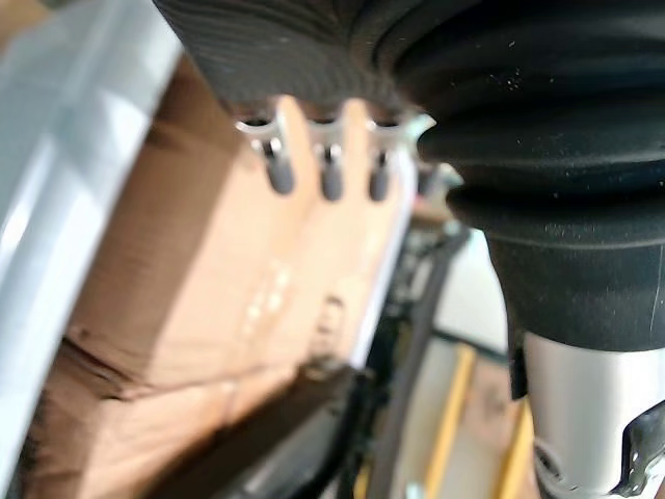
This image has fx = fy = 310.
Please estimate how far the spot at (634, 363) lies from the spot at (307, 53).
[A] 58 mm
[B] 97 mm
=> B
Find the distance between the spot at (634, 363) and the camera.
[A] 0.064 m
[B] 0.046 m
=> A
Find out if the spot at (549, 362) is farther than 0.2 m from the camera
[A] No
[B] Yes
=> A
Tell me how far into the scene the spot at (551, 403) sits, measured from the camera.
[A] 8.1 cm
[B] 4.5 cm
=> A
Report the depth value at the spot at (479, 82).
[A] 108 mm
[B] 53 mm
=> B
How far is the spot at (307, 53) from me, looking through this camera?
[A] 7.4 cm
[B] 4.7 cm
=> A
